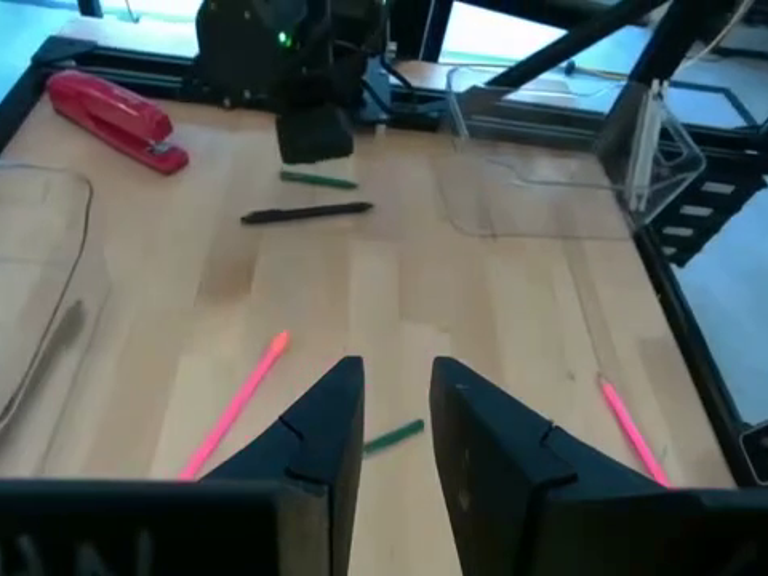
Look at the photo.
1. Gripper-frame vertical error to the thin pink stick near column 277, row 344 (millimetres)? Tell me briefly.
It's 140 mm down.
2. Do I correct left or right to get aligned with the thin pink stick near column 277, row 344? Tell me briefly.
Pretty sure it's left.
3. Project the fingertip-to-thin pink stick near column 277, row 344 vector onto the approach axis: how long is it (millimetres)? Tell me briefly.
312 mm forward.
